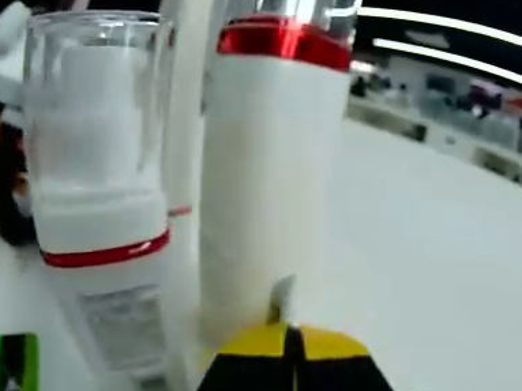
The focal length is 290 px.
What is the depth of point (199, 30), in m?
0.12
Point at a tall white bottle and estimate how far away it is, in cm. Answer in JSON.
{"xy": [275, 98], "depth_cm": 8.1}
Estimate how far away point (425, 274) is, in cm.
19.9
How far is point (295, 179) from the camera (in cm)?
9.0
